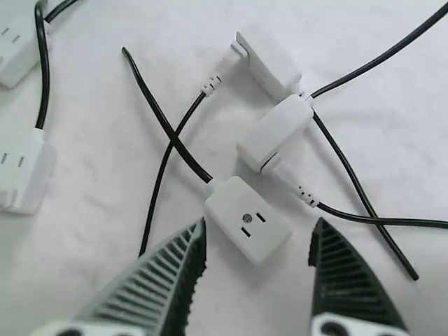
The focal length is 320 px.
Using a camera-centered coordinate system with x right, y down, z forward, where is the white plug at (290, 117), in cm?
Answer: (4.5, -2.8, 19.3)
